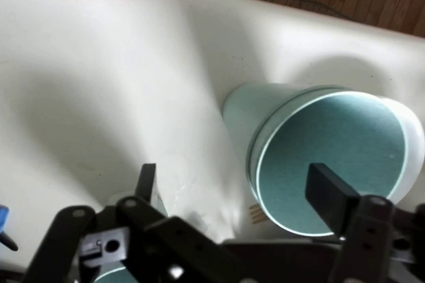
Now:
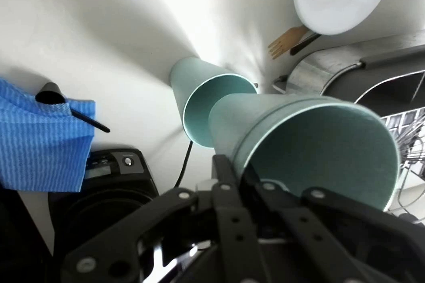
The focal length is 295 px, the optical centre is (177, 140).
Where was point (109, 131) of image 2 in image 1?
[16, 249]
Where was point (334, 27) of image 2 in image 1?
hidden
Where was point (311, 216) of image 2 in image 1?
on the gripper
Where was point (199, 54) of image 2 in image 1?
[160, 192]
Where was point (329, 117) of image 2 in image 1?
out of view
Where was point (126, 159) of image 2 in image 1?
out of view
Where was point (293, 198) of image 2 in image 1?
on the gripper
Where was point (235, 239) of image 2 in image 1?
on the gripper
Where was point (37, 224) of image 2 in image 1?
out of view
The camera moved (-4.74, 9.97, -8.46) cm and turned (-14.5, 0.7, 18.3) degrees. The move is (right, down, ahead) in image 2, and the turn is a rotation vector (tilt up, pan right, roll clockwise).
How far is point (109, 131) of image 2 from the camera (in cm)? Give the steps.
In image 1: (16, 249)
Lens distortion: small
Without the rotation = (16, 249) rotated by (14.5, -0.7, -18.3) degrees = (52, 213)
Parallax in y = 213 - 131 = 82 px
Pixels from centre = 213 - 140 = 73 px
Depth = (focal length * move down - pixels from centre * move ahead) / parallax = (295 * 9.97 - 73 * (-8.46)) / 82 = (2941.15 - (-617.58)) / 82 = 3558.73 / 82 = 43.4 cm
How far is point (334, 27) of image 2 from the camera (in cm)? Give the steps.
In image 1: hidden, so can't triangulate
Depth by eye ~ 40.2 cm
